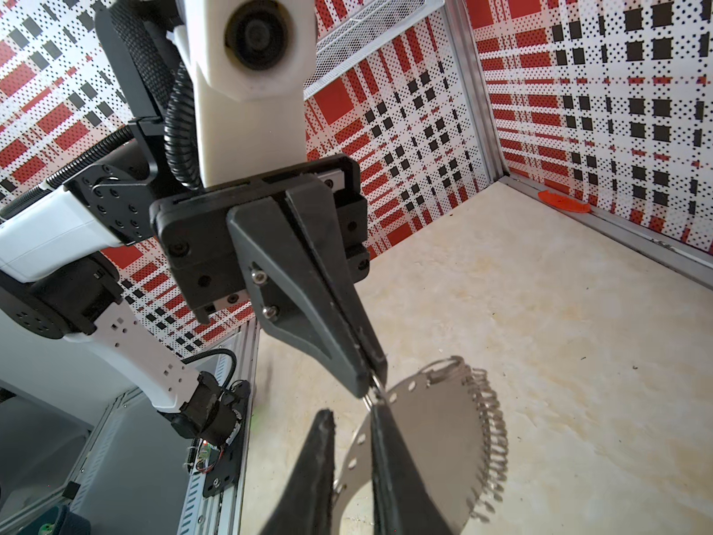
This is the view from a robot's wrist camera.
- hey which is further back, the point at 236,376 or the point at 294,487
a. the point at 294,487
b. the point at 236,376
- b
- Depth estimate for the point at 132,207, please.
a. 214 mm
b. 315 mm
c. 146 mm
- a
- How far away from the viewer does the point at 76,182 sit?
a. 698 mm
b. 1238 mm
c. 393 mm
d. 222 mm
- d
